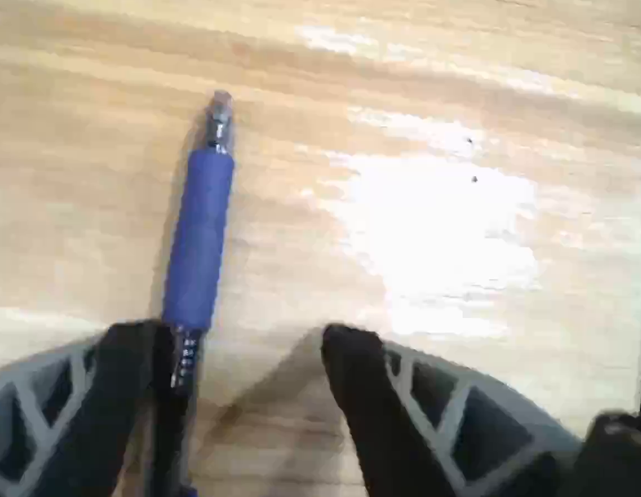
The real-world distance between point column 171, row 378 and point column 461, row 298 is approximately 7.1 cm.
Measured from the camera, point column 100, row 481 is 7.9 cm away.
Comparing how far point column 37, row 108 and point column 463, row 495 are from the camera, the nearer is point column 463, row 495.
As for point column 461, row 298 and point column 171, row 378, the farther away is point column 461, row 298.
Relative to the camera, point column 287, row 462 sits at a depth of 12.1 cm.
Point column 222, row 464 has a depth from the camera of 11.8 cm.
